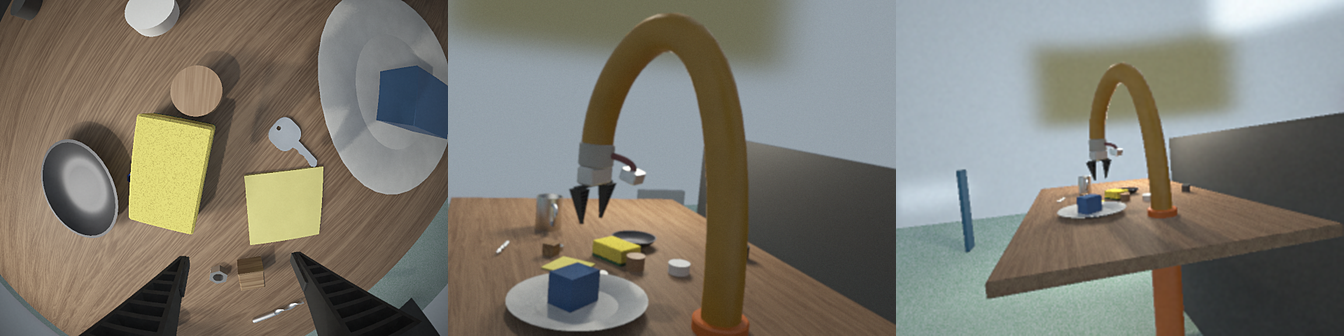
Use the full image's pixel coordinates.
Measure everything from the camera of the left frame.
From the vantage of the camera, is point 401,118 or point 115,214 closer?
point 401,118

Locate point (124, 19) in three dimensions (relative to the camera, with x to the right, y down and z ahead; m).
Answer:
(-0.097, -0.144, 0.150)

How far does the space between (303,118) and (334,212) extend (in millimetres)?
108

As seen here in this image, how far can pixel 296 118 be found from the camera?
17.6 cm

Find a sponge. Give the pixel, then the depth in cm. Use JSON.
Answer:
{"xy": [168, 170], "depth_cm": 15.4}

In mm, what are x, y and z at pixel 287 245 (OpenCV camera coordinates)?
(70, 85, 212)

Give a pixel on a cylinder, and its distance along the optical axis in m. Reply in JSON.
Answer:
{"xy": [197, 91], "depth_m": 0.145}

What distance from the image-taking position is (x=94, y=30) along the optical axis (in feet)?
0.498

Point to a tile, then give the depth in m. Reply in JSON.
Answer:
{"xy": [283, 204], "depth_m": 0.195}

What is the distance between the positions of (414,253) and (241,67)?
2477mm

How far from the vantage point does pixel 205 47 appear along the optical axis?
0.526ft

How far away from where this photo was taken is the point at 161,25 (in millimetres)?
140

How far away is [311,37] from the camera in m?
0.155

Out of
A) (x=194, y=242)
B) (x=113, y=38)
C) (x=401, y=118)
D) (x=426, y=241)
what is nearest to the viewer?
(x=401, y=118)

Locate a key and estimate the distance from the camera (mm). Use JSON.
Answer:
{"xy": [289, 138], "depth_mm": 178}

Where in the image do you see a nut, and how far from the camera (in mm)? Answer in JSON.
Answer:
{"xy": [218, 277], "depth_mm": 221}

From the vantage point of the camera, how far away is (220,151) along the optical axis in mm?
185

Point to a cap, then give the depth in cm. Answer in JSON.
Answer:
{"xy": [152, 16], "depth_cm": 13.3}

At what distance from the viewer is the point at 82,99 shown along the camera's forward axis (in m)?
0.172

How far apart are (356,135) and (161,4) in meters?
0.209

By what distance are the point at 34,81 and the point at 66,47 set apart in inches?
2.52

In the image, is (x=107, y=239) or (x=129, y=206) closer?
(x=129, y=206)

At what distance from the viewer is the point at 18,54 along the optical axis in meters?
0.150
